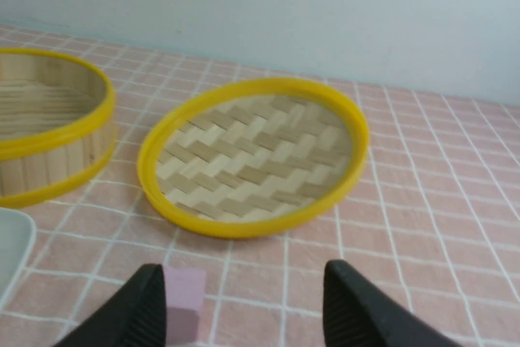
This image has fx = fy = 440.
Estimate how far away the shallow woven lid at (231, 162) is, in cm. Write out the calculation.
True size: about 19.1 cm
Edges: (157, 176), (351, 141)
Apparent size = sqrt((351 - 157)^2 + (176 - 141)^2) = 197 px
Distance from the camera = focal length * true size / apparent size = 440 * 19.1 / 197 = 42.7 cm
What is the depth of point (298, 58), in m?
0.72
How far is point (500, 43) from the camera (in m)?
0.66
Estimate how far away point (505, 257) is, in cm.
39.8
